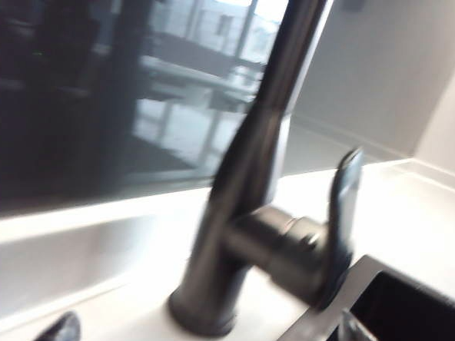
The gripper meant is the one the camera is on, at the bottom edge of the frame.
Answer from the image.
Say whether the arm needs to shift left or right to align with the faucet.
right
